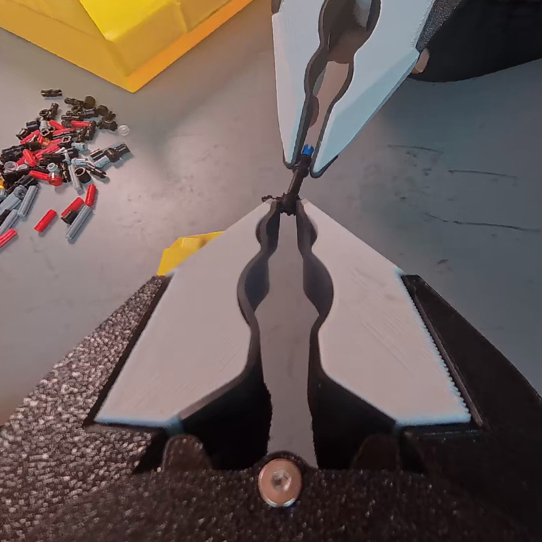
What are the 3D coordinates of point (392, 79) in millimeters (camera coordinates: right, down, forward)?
(50, -80, 148)

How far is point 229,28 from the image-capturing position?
321mm

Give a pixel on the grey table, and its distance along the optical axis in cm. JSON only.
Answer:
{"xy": [474, 231], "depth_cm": 19.8}

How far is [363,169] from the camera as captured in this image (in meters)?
0.229

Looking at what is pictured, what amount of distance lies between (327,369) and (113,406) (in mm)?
39

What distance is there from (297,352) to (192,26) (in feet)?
0.841

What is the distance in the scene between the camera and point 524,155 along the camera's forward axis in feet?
0.704

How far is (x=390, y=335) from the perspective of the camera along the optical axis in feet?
0.263

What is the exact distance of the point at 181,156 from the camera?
10.15 inches

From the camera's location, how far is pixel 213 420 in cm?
6.9

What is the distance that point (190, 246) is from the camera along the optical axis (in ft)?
0.701

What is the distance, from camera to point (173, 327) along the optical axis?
0.084 m

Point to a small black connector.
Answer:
[285, 202]

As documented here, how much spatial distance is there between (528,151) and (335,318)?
0.211 metres

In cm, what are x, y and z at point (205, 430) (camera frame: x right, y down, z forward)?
(-1.1, 2.7, 6.9)
